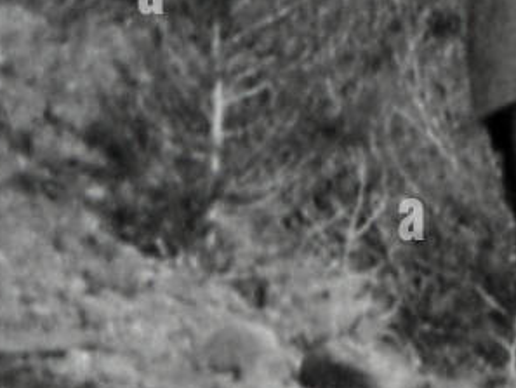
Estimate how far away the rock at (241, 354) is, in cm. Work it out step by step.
Endpoints: (198, 352), (283, 353)
Actual size ≈ 22.4 cm
Apparent size = √((283 - 198)² + (353 - 352)²) = 85 px
Focal length ≈ 3300 px
Distance from the camera = focal length · actual size / apparent size = 3300 · 22.4 / 85 = 869.6 cm
